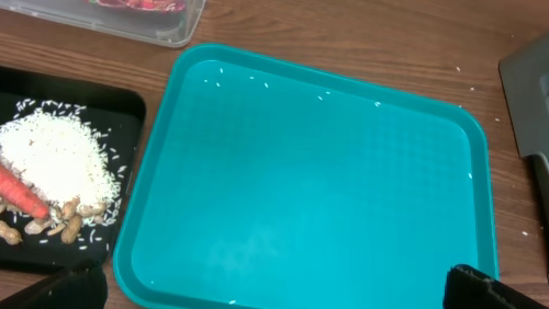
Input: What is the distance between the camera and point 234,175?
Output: It's roughly 39.4 cm from the lens.
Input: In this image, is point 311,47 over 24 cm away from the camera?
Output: Yes.
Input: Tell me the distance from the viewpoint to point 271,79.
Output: The depth is 44.8 cm.
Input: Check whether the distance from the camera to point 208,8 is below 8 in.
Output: No.
